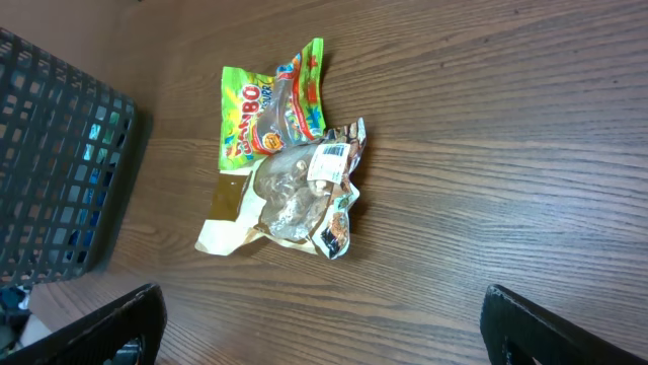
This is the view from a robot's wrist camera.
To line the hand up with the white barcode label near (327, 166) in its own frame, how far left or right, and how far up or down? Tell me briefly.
Go 5mm to the right and 61mm down.
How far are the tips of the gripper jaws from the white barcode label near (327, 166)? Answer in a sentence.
The distance separating the white barcode label near (327, 166) from the fingertips is 260mm.
